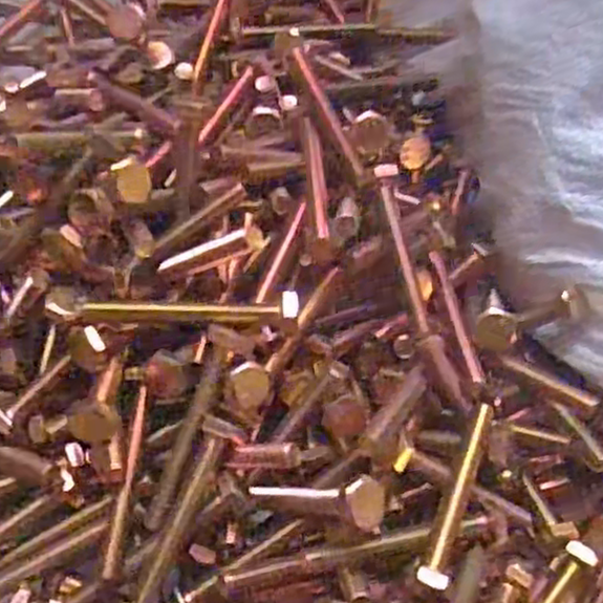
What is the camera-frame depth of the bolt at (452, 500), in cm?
23.4
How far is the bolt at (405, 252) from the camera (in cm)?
25.1
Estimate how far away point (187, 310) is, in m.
0.238
